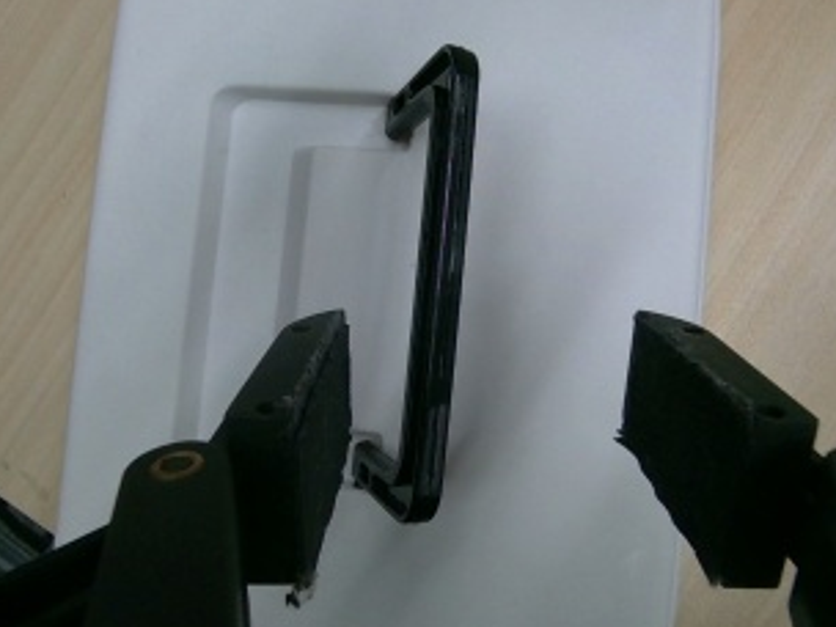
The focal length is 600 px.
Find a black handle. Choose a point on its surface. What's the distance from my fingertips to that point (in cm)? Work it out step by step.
Where the fingertips would meet: pixel (488, 356), depth ≈ 11.4 cm
Black handle: pixel (438, 94), depth ≈ 13.4 cm
Forward = object depth − fingertip depth = 13.4 − 11.4 = 2.0 cm
Right of the fingertips ≈ -0.9 cm
Down from the fingertips ≈ -5.7 cm
Distance = √(forward² + right² + down²) = √(2.0² + (-0.9)² + (-5.7)²) = 6.1 cm
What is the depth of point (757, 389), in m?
0.077
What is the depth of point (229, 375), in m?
0.173
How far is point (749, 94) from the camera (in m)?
0.188
